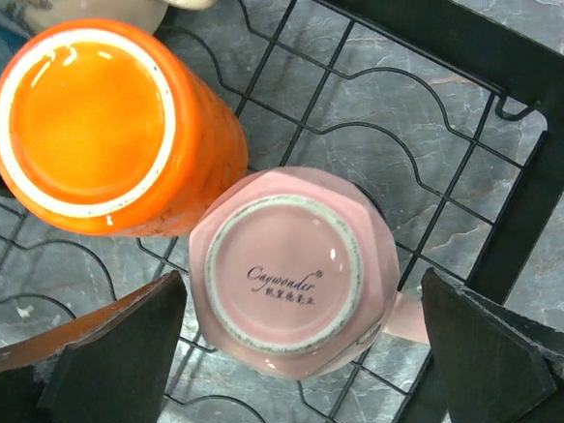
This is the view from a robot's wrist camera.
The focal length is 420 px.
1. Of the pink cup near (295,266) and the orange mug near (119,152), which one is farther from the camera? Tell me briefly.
That's the orange mug.
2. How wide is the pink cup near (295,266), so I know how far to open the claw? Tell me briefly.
65 millimeters or so.
